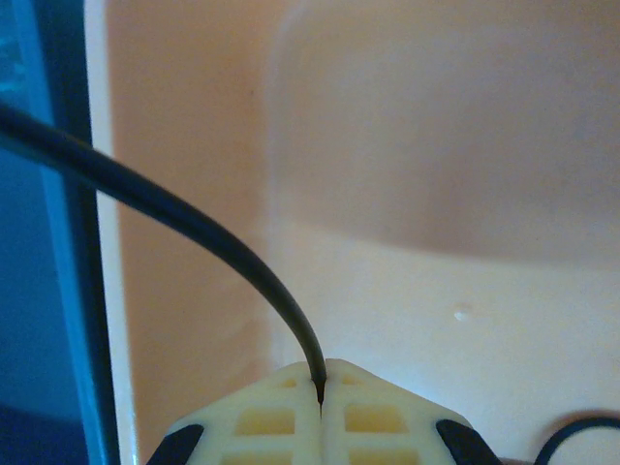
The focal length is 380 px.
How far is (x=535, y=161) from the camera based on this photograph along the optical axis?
11.2 cm

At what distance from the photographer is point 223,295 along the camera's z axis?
0.116 metres

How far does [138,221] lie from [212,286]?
0.034 metres

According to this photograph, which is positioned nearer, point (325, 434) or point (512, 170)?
point (325, 434)

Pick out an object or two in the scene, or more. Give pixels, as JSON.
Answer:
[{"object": "black cable", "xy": [185, 218]}]

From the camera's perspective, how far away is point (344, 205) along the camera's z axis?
5.06 inches

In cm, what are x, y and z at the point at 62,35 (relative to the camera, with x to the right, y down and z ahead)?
(-5.6, -4.4, 8.4)

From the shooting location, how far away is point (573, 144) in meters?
0.108

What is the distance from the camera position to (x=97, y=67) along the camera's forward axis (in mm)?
78

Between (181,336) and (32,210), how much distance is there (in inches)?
4.66

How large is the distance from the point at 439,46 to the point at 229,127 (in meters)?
0.068

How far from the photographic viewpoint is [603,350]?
0.113 meters

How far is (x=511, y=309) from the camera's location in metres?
0.119

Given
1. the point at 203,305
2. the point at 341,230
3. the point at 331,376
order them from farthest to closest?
the point at 341,230, the point at 203,305, the point at 331,376

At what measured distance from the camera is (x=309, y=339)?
7.5 cm

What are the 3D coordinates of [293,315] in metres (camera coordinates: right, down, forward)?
(-0.004, 0.015, 0.070)

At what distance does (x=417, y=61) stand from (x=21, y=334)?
211mm

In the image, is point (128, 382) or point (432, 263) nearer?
point (128, 382)
